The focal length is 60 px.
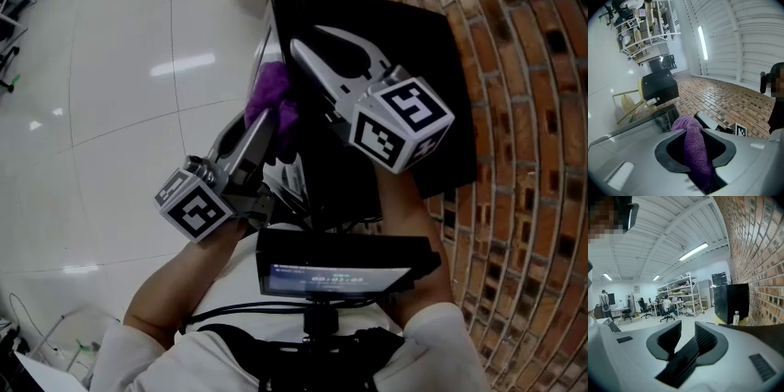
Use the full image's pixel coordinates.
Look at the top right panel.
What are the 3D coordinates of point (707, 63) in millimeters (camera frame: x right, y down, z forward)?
(916, -1518, 2197)

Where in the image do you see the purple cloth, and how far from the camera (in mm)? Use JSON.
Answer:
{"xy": [696, 151], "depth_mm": 67}

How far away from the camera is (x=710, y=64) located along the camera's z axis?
6.747 ft

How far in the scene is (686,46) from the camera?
220.4 centimetres

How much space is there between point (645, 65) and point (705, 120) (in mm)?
4939

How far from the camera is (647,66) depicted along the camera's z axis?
11.211ft

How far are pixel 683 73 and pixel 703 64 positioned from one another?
5.389 feet

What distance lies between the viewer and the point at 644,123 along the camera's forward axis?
0.205 m

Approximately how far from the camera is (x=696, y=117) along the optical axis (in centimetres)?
17.7

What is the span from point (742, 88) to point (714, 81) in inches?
31.51

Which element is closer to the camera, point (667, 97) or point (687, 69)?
point (667, 97)

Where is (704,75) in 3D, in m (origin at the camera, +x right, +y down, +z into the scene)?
(0.840, -1.083, 2.520)

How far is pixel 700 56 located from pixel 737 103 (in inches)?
102.64

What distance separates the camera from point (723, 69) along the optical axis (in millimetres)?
1656

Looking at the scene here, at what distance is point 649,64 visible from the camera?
3391 mm

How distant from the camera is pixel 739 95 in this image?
2.422 feet

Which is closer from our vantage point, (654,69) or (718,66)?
(718,66)
